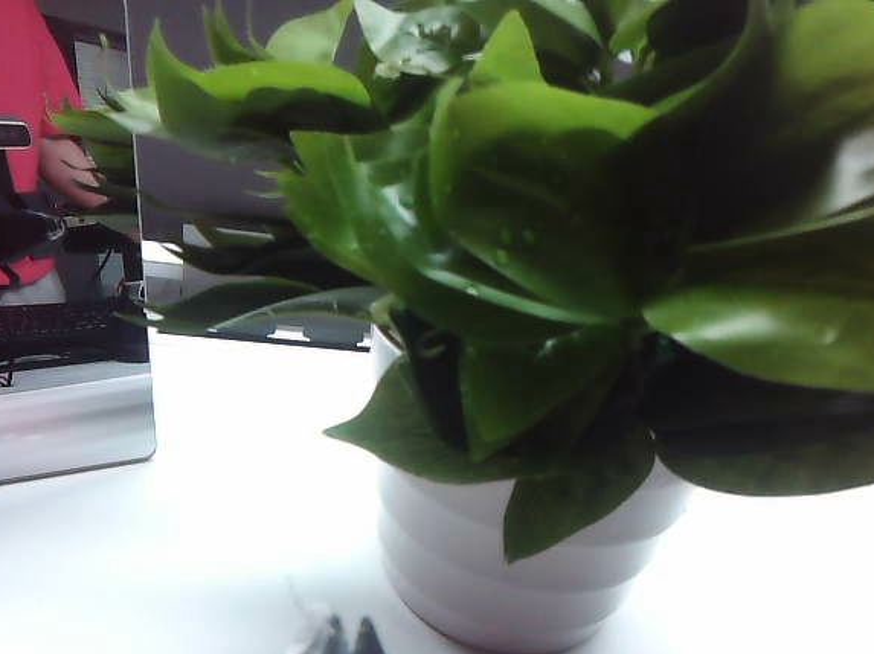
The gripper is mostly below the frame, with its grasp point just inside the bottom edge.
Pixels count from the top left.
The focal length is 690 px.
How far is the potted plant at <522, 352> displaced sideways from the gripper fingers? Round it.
Right 4cm
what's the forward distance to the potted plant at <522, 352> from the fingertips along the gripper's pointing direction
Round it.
9cm
